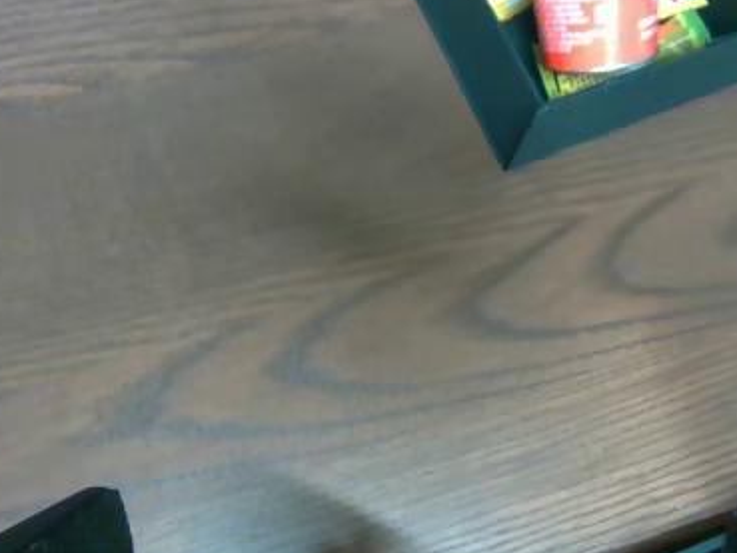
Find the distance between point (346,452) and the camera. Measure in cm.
37.5 centimeters
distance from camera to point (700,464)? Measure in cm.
37.3 centimeters
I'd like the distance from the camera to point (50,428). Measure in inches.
14.9 inches
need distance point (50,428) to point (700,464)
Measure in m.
0.380 meters
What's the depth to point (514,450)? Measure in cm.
37.6 centimeters
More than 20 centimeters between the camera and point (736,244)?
yes
